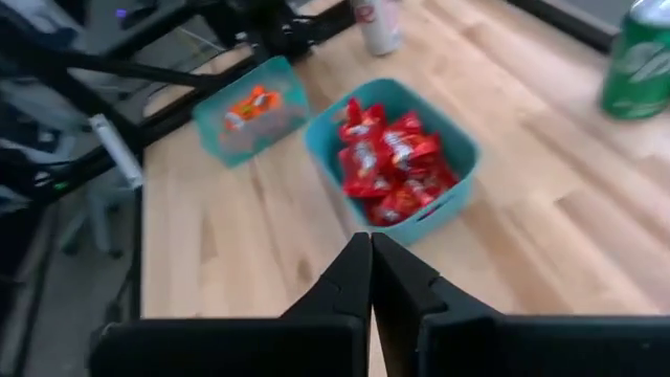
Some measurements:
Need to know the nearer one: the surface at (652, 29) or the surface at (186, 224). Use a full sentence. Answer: When the surface at (652, 29) and the surface at (186, 224) are compared by distance to the camera, the closer is the surface at (652, 29).
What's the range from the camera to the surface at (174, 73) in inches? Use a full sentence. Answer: Looking through the camera, the surface at (174, 73) is about 25 inches away.
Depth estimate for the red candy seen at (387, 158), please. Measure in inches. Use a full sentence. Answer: From the lens, the red candy seen at (387, 158) is about 15 inches away.
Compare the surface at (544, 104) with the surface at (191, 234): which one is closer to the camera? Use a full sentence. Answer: In this photo, of the surface at (544, 104) and the surface at (191, 234), the one closer to the camera is the surface at (544, 104).
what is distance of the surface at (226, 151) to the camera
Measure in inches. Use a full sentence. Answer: The photo places the surface at (226, 151) at a depth of 22 inches.
